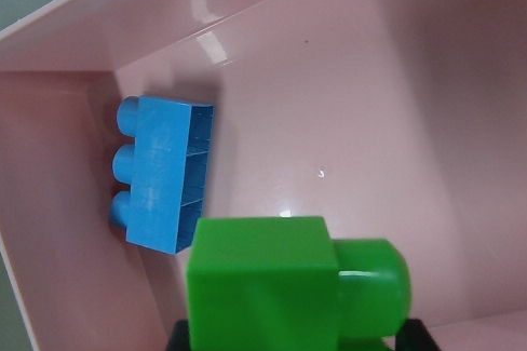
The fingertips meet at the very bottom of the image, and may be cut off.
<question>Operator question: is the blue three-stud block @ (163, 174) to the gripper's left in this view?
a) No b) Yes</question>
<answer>b</answer>
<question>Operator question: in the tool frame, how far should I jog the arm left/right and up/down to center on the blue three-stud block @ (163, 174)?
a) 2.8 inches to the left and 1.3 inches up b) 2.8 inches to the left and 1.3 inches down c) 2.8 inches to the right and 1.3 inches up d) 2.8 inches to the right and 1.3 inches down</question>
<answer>a</answer>
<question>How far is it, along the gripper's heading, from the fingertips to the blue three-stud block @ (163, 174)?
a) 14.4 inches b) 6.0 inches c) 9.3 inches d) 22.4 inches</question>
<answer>b</answer>
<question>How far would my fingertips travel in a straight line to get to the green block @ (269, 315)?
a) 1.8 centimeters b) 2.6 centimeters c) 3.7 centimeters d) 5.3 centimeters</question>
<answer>c</answer>
